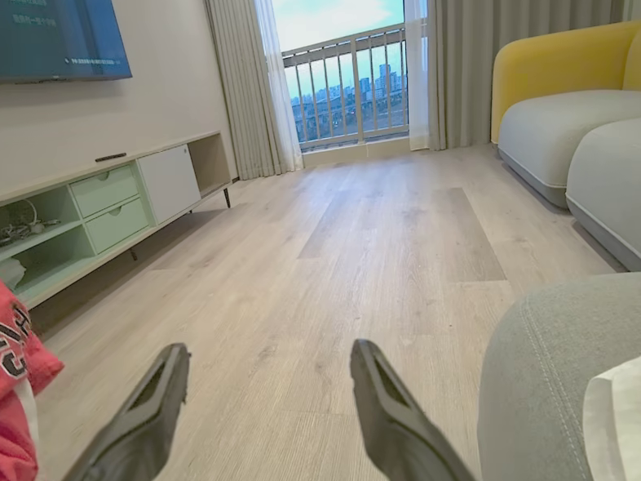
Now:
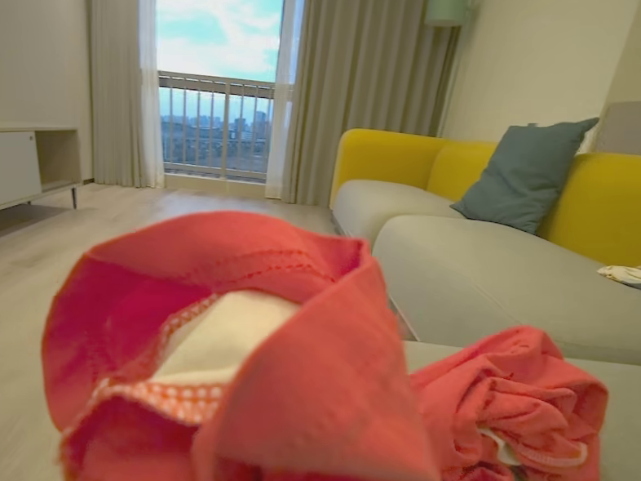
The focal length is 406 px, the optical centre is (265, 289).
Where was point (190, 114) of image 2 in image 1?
[318, 87]
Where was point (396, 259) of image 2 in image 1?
[609, 180]
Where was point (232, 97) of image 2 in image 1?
[359, 54]
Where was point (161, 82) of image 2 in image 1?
[285, 63]
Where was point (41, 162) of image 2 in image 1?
[196, 170]
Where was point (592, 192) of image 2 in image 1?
out of view
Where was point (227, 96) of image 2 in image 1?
[354, 55]
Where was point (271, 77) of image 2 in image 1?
[399, 16]
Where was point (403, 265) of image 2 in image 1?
[622, 186]
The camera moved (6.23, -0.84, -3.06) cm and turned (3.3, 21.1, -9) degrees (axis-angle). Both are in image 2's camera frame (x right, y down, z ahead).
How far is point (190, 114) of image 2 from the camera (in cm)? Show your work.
Match in image 1: (318, 87)
Lens distortion: small
Without the rotation = (318, 87) rotated by (-3.3, -21.1, 9) degrees = (197, 113)
Shift in x = 197 − 190 = 7 px, too small to triangulate
Depth by eye ≈ 366.1 cm
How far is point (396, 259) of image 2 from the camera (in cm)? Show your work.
Match in image 1: (609, 180)
Lens distortion: too large to triangulate
Depth by eye ≈ 141.0 cm
